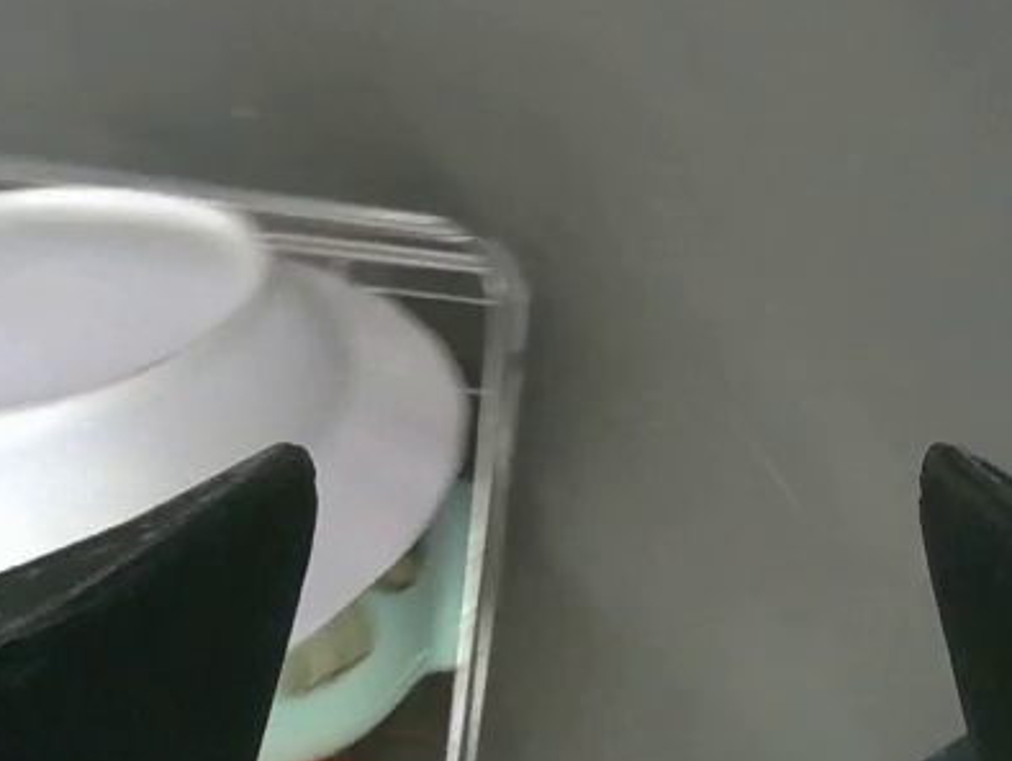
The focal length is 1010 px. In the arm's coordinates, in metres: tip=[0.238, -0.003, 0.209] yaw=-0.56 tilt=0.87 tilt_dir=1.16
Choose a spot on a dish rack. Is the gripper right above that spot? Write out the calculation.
Dish rack: at (455, 278)
Spot straight below the gripper: (723, 376)
Offset right in the picture ≈ -0.093 m
Offset up in the picture ≈ 0.034 m
Picture right, in the arm's axes = (cos(yaw), sin(yaw)) = (cos(-0.56), sin(-0.56)) = (0.847, -0.531)
Picture up, in the arm's axes = (-sin(yaw), cos(yaw)) = (0.531, 0.847)
Move = offset right · picture right + offset up · picture up = -0.093 · (0.847, -0.531) + 0.034 · (0.531, 0.847) = (-0.061, 0.078) m
Target = tip + move = (0.238, -0.003) + (-0.061, 0.078) = (0.177, 0.075) m
Distance to move = √((-0.061)² + 0.078²) = 0.099 m
Lined up (within 0.02 m)? 0.099 ≥ 0.02, so no
